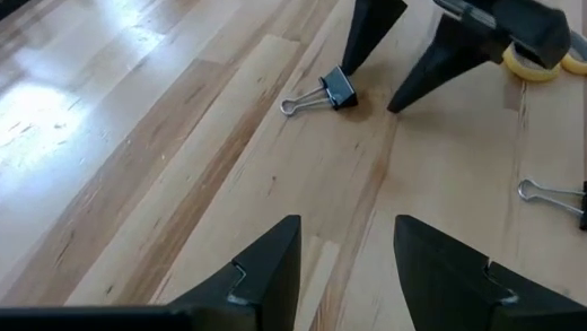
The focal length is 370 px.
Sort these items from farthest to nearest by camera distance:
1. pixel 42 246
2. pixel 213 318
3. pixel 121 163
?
1. pixel 121 163
2. pixel 42 246
3. pixel 213 318

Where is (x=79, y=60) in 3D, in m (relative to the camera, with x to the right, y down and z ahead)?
(-0.192, -0.095, 0.344)

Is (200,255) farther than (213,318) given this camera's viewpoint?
Yes

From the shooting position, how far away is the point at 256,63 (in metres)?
0.32

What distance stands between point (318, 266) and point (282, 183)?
63mm

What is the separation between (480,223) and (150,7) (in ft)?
1.20

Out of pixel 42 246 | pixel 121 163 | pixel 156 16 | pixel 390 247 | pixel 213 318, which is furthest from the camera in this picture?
pixel 156 16

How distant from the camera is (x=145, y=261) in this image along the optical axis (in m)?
0.23

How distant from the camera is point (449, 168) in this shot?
24.7cm

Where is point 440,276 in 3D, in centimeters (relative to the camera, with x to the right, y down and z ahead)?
(3.1, 2.3, 7.4)

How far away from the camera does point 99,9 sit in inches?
15.24

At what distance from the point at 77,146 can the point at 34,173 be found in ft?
0.11

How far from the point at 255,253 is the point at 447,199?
0.624 ft

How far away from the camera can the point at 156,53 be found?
0.34 m

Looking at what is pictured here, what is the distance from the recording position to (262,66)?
1.046 feet

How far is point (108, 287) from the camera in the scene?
22.2 cm

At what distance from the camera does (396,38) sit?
32.5cm

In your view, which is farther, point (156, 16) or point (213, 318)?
point (156, 16)

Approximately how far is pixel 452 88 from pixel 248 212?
187mm

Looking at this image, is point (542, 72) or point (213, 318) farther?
point (542, 72)

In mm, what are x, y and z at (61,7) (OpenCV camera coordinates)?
(-238, -163, 394)

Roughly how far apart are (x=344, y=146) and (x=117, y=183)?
0.16 meters

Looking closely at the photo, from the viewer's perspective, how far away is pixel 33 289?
22.5 centimetres
